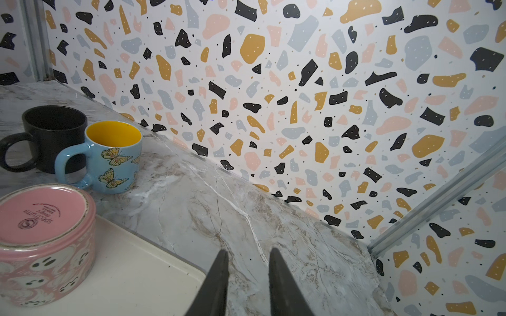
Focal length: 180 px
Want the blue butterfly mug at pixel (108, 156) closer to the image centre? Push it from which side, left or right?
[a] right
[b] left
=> b
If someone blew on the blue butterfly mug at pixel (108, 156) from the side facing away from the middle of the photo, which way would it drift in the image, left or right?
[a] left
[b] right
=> b
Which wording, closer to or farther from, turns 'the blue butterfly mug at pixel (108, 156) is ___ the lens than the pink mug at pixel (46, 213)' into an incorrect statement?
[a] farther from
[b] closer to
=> b
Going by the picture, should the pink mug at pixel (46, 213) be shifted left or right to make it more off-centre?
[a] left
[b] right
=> a
